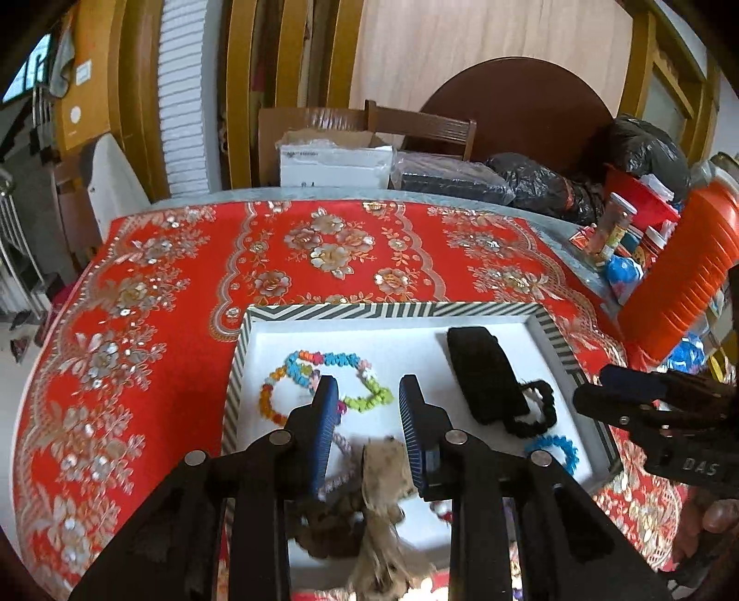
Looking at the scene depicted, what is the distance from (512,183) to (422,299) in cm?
62.8

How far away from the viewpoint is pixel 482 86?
78.1cm

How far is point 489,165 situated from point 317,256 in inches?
26.26

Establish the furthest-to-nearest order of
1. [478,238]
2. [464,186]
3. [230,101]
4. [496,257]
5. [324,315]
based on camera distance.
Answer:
[230,101] → [464,186] → [478,238] → [496,257] → [324,315]

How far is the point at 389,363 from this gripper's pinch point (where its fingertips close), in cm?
13.1

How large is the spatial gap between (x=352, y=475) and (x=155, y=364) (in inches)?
8.49

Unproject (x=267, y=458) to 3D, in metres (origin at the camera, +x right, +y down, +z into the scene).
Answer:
(-0.029, 0.041, 0.068)

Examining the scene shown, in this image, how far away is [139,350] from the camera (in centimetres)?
22.5

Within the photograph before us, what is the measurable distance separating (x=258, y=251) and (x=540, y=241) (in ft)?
1.747

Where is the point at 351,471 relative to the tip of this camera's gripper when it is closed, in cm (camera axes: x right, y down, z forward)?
(-1.4, 8.4, 5.5)

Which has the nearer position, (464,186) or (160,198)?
(464,186)

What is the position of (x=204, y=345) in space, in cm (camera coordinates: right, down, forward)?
(-16.5, 3.4, 24.8)

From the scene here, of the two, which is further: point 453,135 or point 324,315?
point 453,135

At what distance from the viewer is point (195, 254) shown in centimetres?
34.3

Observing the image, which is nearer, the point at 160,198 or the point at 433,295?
the point at 433,295

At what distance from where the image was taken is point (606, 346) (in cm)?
31.4

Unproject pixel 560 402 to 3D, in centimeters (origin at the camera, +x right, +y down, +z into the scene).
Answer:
(20.6, 9.9, 24.6)

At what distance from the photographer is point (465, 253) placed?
422 millimetres

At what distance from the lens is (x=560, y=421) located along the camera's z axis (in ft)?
0.753

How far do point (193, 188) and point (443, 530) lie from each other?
120.3 cm

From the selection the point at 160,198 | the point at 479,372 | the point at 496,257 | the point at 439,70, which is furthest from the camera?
the point at 160,198

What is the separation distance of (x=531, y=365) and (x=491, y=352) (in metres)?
0.077

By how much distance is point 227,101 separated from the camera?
671 mm

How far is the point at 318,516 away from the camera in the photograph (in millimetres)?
142

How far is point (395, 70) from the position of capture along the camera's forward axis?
0.767 metres

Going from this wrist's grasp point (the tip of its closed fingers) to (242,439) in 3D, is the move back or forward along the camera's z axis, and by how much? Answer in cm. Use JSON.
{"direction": "forward", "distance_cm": 4.9}

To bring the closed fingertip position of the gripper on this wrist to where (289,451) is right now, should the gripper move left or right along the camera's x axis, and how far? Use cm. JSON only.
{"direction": "left", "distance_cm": 2.3}
